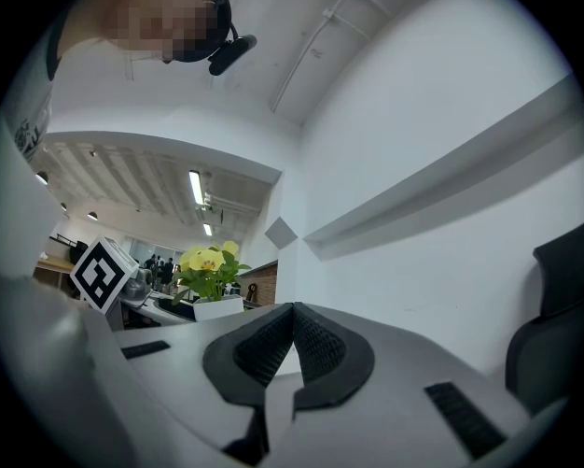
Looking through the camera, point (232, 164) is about 1.205 m away.
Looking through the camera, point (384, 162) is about 0.483 m away.
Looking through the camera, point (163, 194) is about 3.736 m away.
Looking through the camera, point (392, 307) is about 0.478 m away.
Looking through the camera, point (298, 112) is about 1.499 m away.
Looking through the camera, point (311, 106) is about 1.416 m away.
